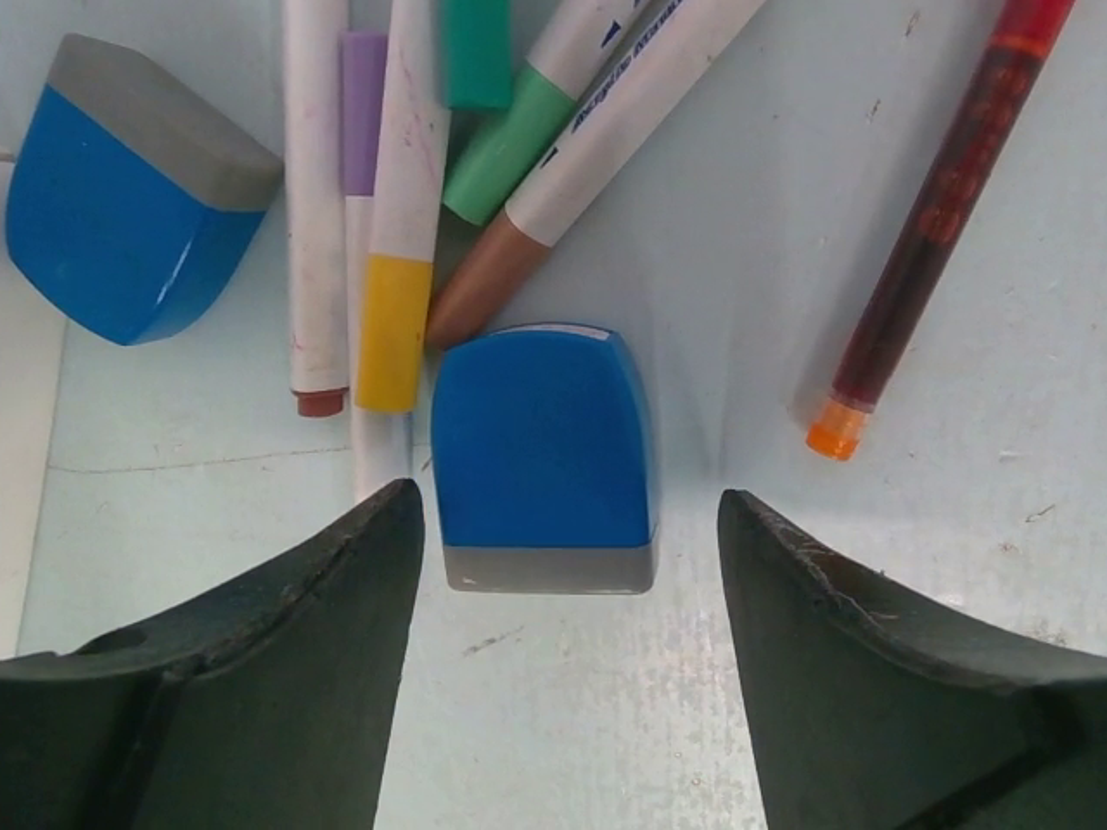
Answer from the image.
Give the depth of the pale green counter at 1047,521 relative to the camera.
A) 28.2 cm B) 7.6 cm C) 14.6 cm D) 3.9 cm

C

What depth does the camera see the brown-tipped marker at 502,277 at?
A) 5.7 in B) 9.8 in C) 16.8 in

A

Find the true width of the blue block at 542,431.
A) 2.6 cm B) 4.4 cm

B

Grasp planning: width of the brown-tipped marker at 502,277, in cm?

1.2 cm

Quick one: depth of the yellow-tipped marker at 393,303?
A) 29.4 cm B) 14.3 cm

B

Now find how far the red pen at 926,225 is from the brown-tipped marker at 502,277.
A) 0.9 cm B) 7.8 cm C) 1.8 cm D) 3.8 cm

B

